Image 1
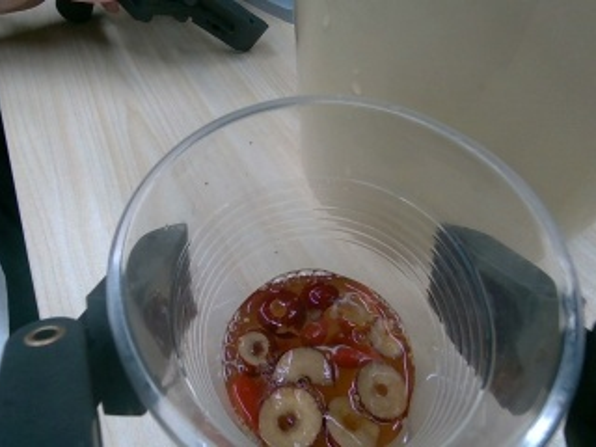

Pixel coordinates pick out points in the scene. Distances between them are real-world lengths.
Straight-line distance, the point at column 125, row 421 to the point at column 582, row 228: 0.178 m.
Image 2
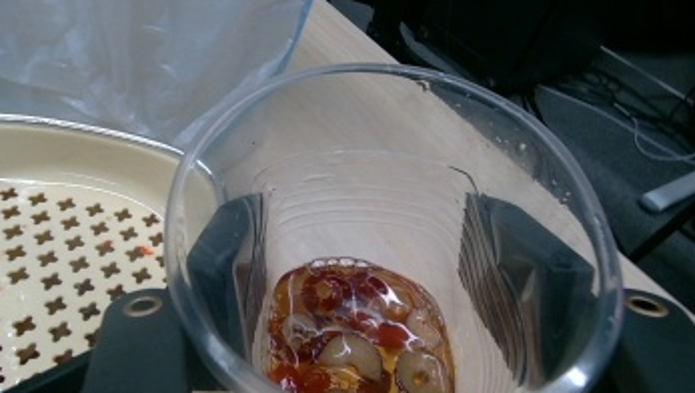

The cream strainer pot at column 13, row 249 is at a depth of 0.167 m.
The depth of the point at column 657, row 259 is 1.301 m.
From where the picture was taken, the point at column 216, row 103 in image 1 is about 0.226 m away.
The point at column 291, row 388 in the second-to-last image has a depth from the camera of 0.087 m.
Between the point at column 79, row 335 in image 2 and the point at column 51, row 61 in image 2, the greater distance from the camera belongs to the point at column 51, row 61 in image 2.
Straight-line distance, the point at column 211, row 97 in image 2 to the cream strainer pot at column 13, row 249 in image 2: 0.130 m.
